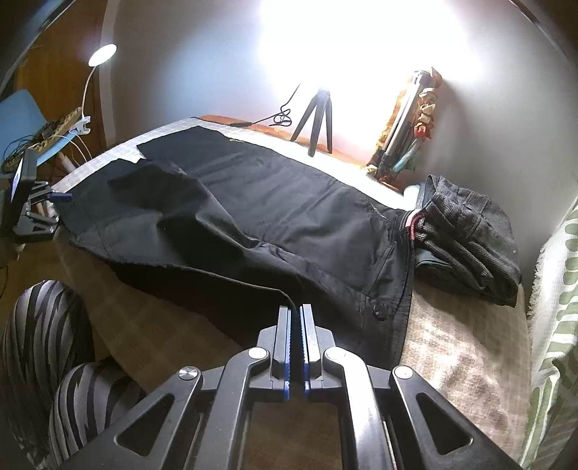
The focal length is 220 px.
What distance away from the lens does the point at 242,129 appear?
57.9 cm

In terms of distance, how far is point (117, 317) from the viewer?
178mm

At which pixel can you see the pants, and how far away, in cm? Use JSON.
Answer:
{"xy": [274, 213], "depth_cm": 32.9}

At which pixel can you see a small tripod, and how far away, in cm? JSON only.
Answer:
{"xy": [315, 119], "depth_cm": 49.1}

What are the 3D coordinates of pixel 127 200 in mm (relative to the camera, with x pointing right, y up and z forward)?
(-247, 73, 274)

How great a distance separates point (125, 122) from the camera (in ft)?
3.19

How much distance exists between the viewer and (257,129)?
601 mm

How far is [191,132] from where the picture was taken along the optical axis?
51.7 cm

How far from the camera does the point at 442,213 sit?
27.8 cm

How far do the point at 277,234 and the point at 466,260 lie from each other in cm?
28.9

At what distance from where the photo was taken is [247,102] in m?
0.63

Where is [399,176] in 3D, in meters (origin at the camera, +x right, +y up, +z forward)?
(0.277, 0.183, 0.508)

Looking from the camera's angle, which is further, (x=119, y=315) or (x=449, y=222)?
(x=449, y=222)

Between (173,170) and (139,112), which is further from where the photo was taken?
(139,112)

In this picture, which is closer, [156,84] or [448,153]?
[448,153]

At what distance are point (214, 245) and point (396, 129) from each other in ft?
1.59

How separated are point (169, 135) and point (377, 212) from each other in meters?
0.55

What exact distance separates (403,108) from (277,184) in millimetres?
357

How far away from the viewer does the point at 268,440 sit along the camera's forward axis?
0.445ft
